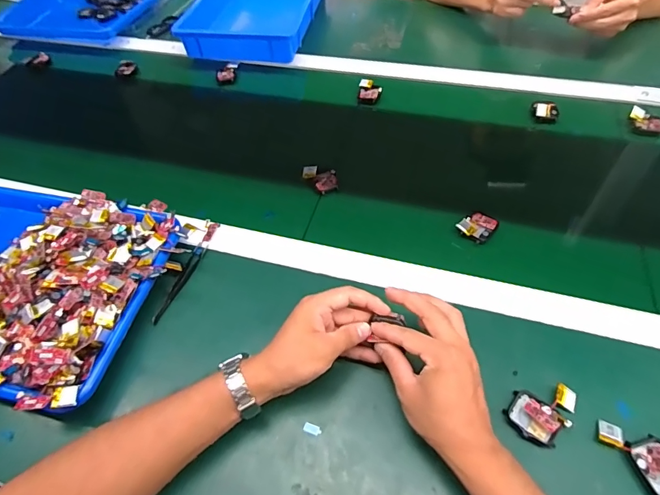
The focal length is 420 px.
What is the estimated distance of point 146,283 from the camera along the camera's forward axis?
0.481 metres

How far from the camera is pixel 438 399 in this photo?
0.348 m

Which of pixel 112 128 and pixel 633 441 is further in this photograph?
pixel 112 128

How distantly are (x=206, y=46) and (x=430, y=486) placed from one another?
78.5cm

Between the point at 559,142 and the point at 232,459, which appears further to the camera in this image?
the point at 559,142

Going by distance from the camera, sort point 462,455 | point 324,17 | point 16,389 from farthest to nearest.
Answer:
point 324,17, point 16,389, point 462,455

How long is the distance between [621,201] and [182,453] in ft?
2.782

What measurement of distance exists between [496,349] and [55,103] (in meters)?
1.860

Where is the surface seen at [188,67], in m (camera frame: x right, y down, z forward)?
(-0.284, -0.360, 0.822)

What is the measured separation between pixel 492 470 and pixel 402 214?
306mm

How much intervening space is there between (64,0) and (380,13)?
788 mm

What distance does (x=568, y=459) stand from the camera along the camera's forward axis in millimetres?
386

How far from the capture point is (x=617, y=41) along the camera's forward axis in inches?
32.14

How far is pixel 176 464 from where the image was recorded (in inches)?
14.68

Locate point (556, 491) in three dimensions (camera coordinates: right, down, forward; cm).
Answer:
(19.2, 20.7, 37.4)

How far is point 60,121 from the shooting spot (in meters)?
1.708

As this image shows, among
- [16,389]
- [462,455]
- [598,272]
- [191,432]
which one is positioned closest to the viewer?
[462,455]

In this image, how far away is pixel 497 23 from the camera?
0.928m

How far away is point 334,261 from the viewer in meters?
0.544

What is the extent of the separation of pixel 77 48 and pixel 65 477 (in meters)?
0.890

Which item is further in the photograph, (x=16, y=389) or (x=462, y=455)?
(x=16, y=389)

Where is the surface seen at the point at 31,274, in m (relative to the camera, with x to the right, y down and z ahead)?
(-0.327, 0.029, 0.460)

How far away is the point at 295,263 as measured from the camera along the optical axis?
53.3 cm
